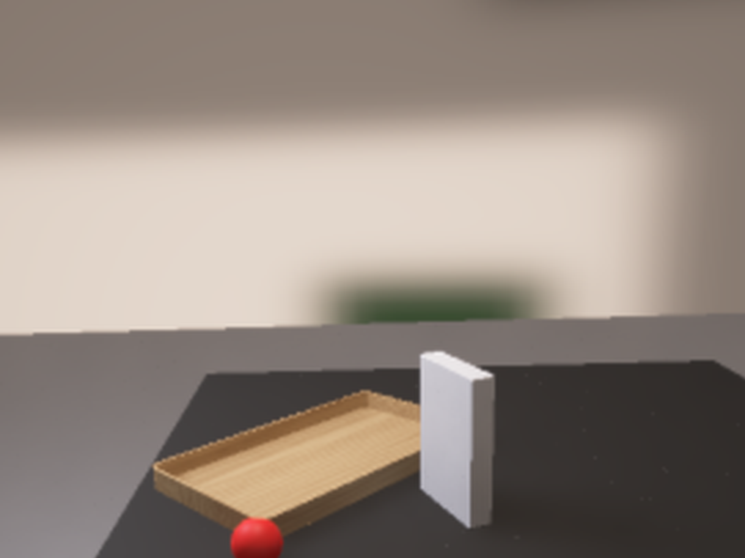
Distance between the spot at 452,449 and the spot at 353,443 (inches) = 8.2
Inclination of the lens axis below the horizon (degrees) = 9
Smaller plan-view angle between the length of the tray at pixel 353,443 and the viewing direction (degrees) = 42
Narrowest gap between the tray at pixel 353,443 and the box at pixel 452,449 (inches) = 1.1
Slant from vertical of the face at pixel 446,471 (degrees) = 0
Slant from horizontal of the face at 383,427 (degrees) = 2
